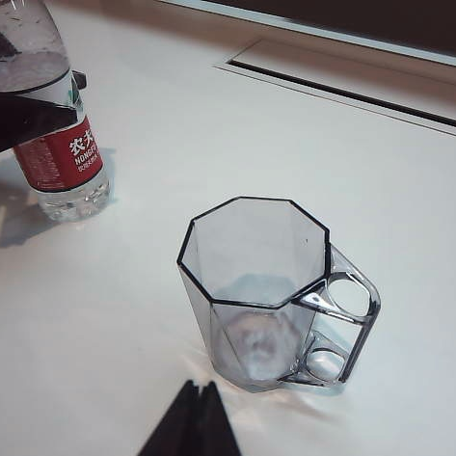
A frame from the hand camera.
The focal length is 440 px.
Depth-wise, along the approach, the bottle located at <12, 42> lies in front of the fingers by 0.250 m.
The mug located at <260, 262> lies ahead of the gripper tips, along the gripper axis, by 0.167 m.
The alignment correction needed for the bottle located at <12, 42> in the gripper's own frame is 0.150 m to the left and 0.035 m up.
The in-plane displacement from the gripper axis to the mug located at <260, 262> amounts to 0.016 m to the right and 0.083 m down.
